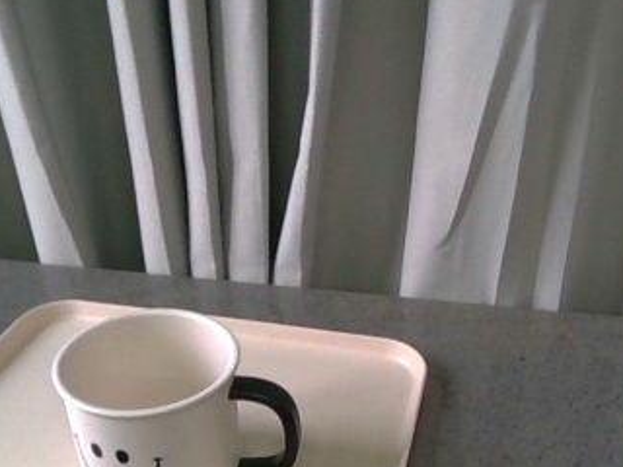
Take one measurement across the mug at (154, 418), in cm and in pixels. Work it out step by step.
Real span ≈ 10.1 cm
Edges: (75, 442), (273, 383)
Apparent span = sqrt((273 - 75)^2 + (442 - 383)^2) = 207 px
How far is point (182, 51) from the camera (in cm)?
53.6
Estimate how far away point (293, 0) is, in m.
0.518
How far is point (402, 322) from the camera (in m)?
0.593
